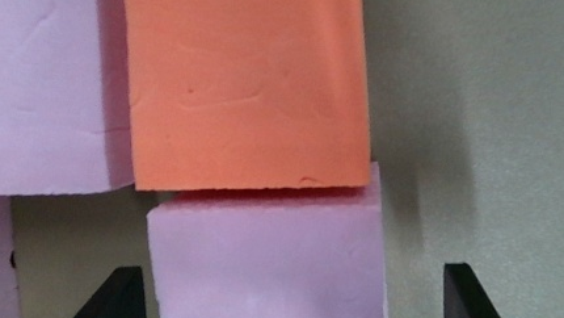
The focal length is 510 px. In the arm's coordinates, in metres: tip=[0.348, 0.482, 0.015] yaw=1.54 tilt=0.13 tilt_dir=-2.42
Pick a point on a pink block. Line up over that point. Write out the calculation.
Pink block: pixel (266, 295)
Going straight down, the gripper lands at: (295, 271)
Gap right in the image ≈ -0.001 m
Gap up in the image ≈ 0.010 m (measured parallel to the ground, though from here the point appears below the landing spot)
Image right, in the arm's axes = (cos(yaw), sin(yaw)) = (cos(1.54), sin(1.54)) = (0.031, 1.000)
Image up, in the arm's axes = (-sin(yaw), cos(yaw)) = (-1.000, 0.031)
Move = gap right × image right + gap up × image up = -0.001 × (0.031, 1.000) + 0.010 × (-1.000, 0.031) = (-0.010, -0.001) m
Goal = tip + move = (0.348, 0.482) + (-0.010, -0.001) = (0.338, 0.481) m
Length of the move = √((-0.010)² + (-0.001)²) = 0.010 m
Lined up to begin with (within 0.02 m)? 0.010 < 0.02, so yes
